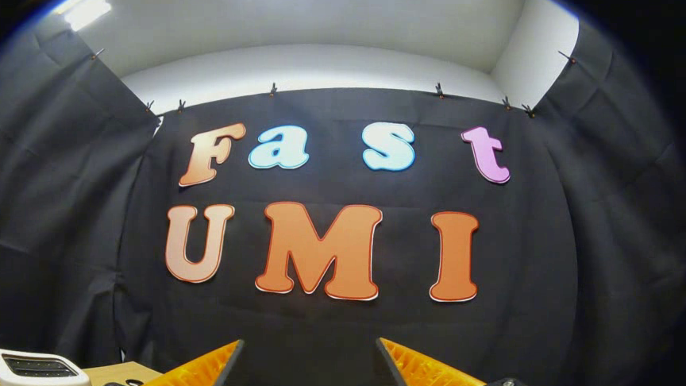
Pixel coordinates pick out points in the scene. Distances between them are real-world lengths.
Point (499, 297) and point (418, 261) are 315 millimeters apart.
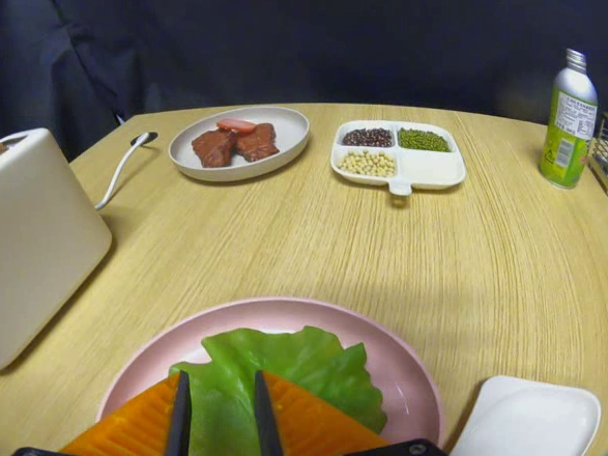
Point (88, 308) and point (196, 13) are 762 millimeters apart.
